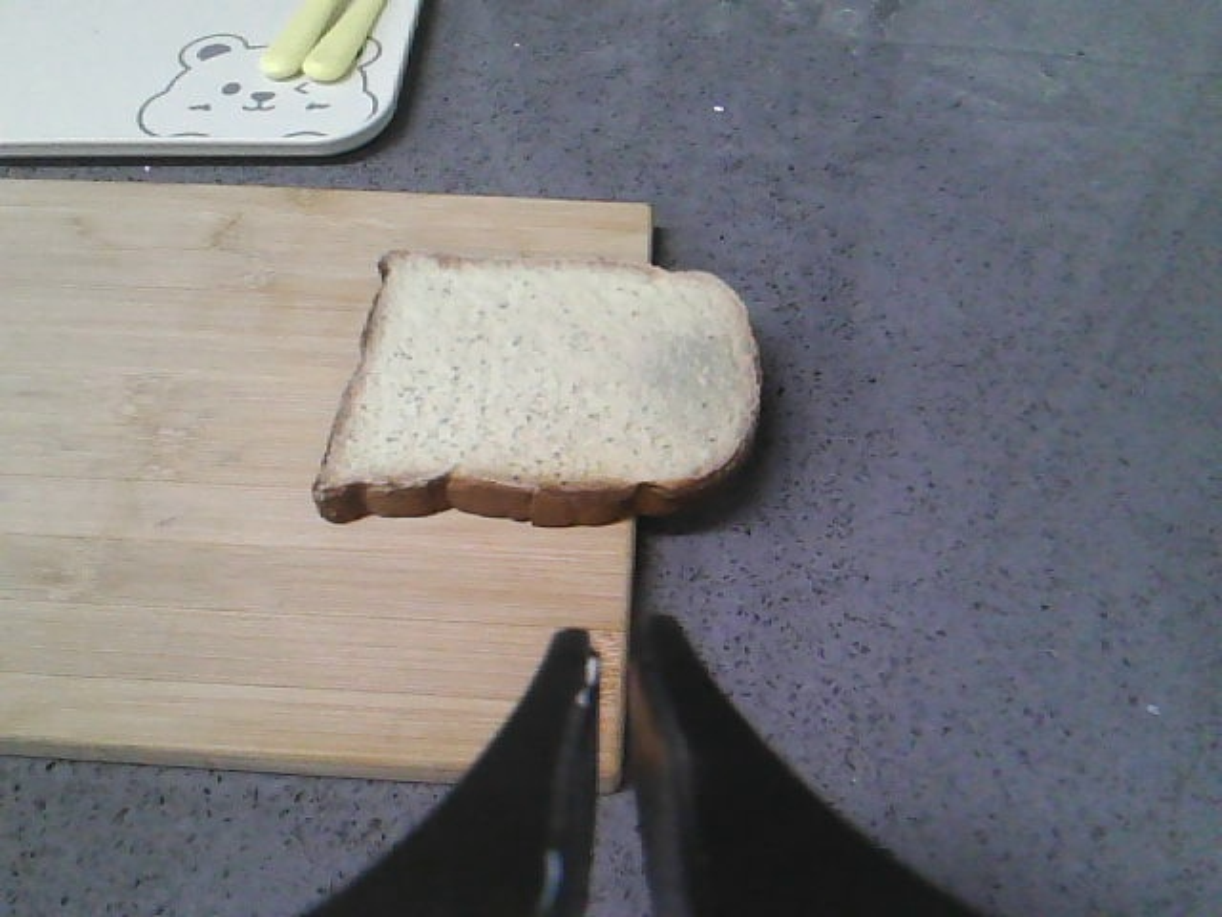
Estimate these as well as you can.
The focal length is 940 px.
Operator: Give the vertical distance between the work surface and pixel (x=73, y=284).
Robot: It's 0.017 m up.
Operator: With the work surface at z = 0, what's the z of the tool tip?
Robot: The drop is 0.158 m.
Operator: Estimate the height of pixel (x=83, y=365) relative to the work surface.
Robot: Its height is 0.017 m.
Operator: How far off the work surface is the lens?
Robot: It's 0.269 m up.
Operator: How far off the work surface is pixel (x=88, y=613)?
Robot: It's 0.016 m up.
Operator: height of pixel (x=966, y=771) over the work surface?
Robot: Its height is 0.000 m.
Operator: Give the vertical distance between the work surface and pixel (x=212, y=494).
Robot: Its height is 0.016 m.
